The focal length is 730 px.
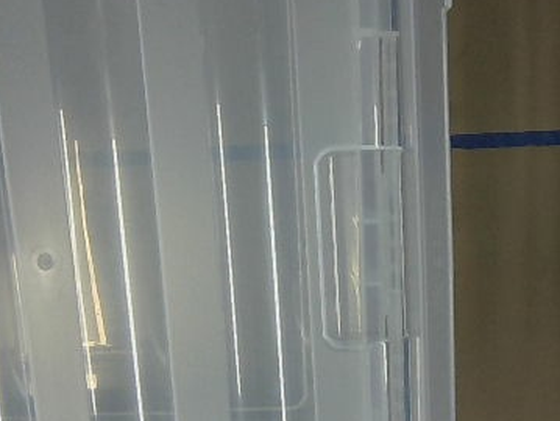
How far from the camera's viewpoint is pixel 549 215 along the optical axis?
46.7 centimetres

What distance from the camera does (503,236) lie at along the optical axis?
472mm

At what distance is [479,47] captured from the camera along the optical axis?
1.473ft

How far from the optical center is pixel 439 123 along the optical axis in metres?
0.281

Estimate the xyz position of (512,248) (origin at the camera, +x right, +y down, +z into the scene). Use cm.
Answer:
(15.4, 2.6, 47.3)

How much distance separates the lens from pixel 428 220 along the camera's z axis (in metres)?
0.284

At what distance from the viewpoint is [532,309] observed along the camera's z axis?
480 mm

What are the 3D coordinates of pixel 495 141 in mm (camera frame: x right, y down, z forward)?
(139, -45, 460)

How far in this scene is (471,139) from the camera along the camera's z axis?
461 mm

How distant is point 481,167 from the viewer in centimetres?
46.4

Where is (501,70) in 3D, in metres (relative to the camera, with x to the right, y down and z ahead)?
(0.141, -0.089, 0.451)

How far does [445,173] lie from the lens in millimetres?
284
